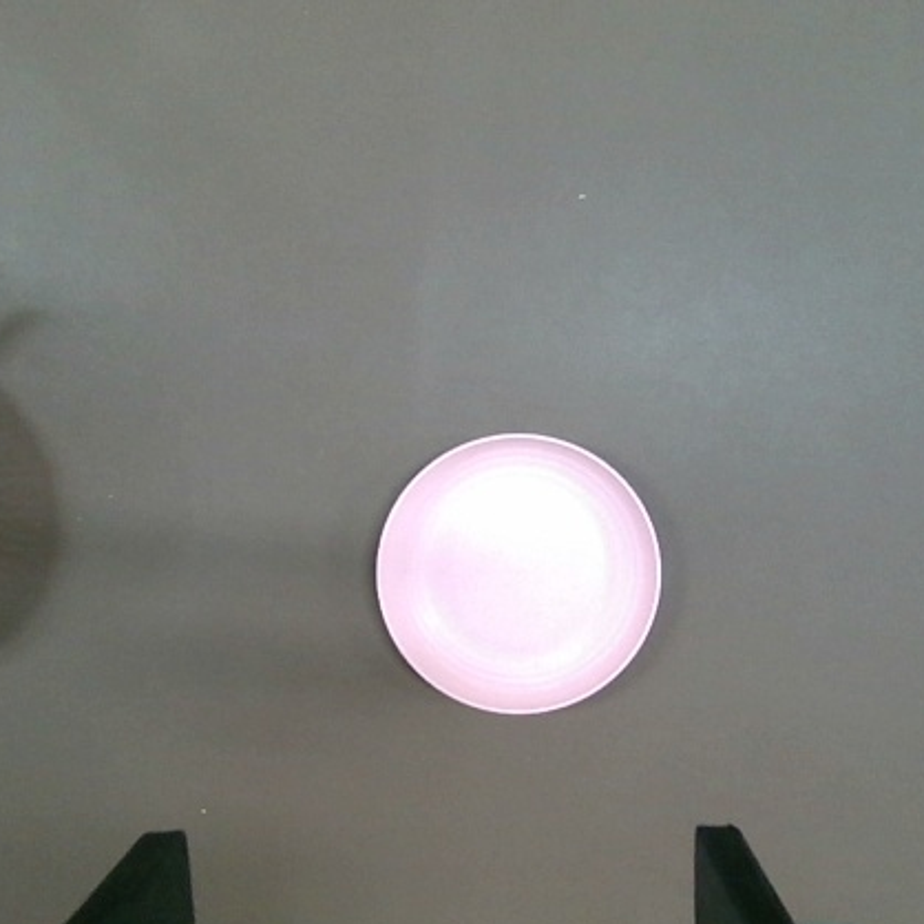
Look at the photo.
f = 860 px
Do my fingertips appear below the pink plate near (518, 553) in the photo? yes
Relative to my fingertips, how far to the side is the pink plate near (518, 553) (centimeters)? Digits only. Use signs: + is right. +2.8
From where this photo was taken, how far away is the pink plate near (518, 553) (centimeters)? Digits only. 60.6
